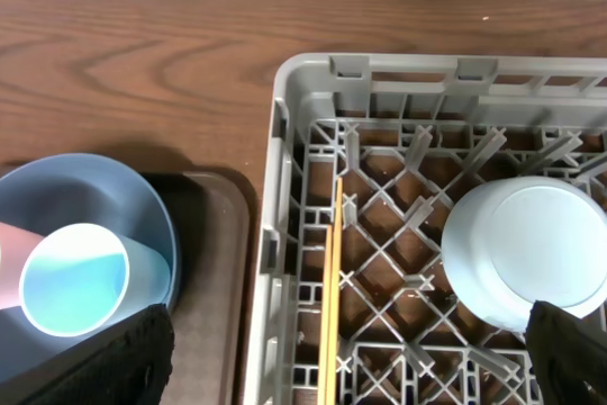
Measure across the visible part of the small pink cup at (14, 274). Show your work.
Physical size ≈ 6.1 cm
Opposite edges: (14, 227), (14, 306)
Size in pixels = 306 - 227 = 79 px
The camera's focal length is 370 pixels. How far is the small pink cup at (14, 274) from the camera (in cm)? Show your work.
Distance = focal length · physical size / size in pixels = 370 · 6.1 / 79 = 28.6 cm
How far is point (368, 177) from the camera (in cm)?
34.7
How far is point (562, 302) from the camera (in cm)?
22.8
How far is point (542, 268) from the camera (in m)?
0.233
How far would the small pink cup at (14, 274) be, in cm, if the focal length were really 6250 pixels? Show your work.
Distance = focal length · physical size / size in pixels = 6250 · 6.1 / 79 = 482.6 cm
